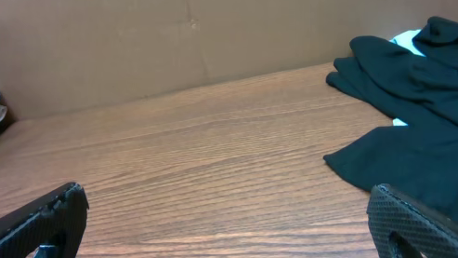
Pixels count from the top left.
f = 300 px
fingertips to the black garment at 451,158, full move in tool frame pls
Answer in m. right: 0.224 m, down: 0.117 m, forward: 0.174 m
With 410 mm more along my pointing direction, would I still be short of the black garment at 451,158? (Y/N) N
